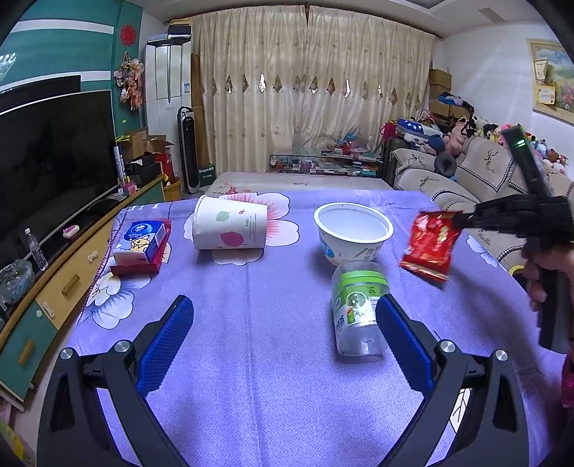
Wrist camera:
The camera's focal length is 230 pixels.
From the viewpoint of this photo, the purple-clothed counter near column 269, row 362 is 0.16 metres away.
The actual distance between pixel column 352, row 175 and the purple-clothed counter near column 269, row 362 is close to 2.46 metres.
Measured from the camera, the closer of pixel column 352, row 175 and pixel column 183, row 281 is pixel column 183, row 281.
Pixel column 143, row 144 has a depth from the camera of 1.63 metres.
